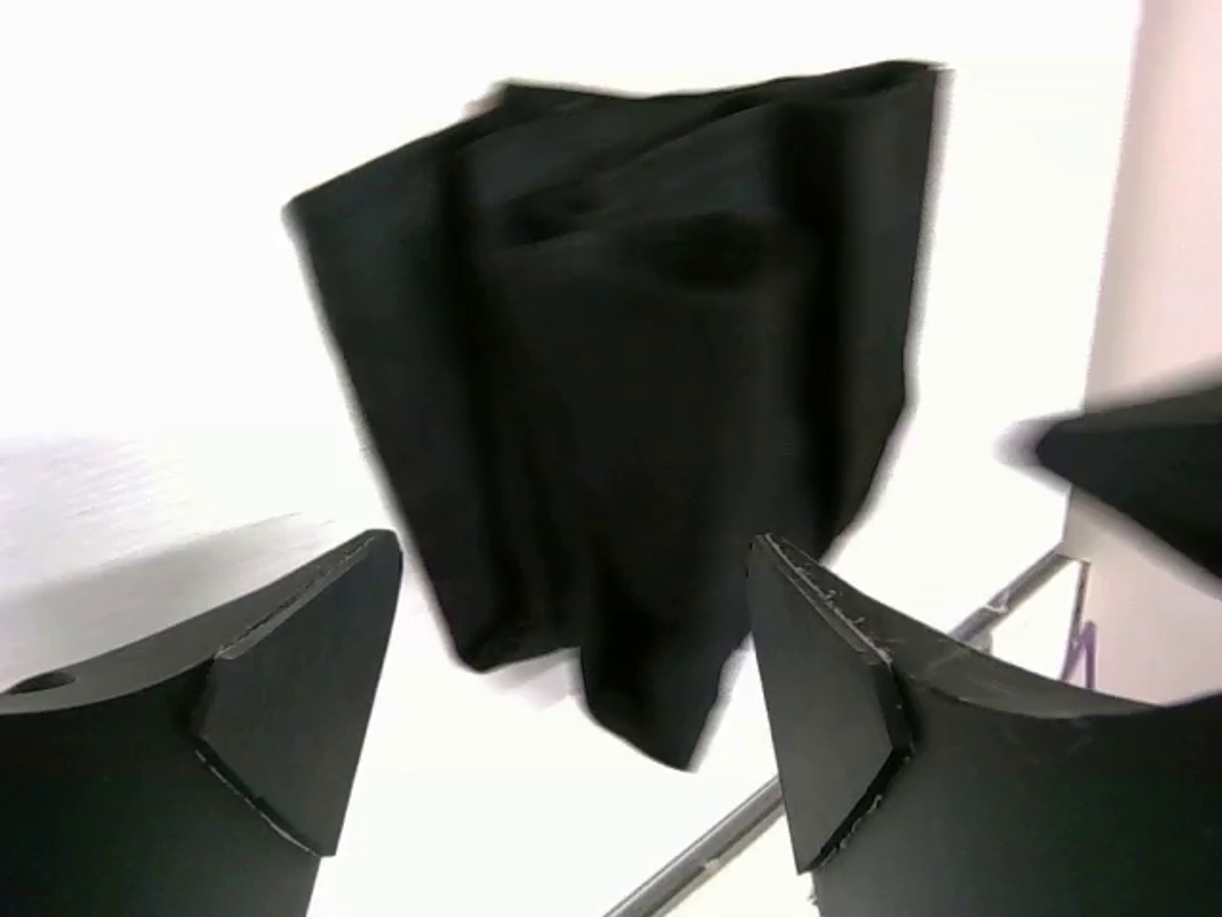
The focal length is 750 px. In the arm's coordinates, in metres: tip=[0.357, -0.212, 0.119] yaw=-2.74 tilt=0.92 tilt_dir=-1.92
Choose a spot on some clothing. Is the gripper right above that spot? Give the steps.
Clothing: at (631, 363)
Spot straight below the gripper: (348, 453)
Gap right in the image ≈ 0.066 m
Gap up in the image ≈ 0.026 m
Image right, in the arm's axes = (cos(yaw), sin(yaw)) = (cos(-2.74), sin(-2.74)) = (-0.920, -0.391)
Image up, in the arm's axes = (-sin(yaw), cos(yaw)) = (0.391, -0.920)
Move = gap right × image right + gap up × image up = 0.066 × (-0.920, -0.391) + 0.026 × (0.391, -0.920) = (-0.051, -0.050) m
Target = tip + move = (0.357, -0.212) + (-0.051, -0.050) = (0.306, -0.262) m
Distance to move = √((-0.051)² + (-0.050)²) = 0.071 m
Lined up (within 0.02 m)? 0.071 ≥ 0.02, so no
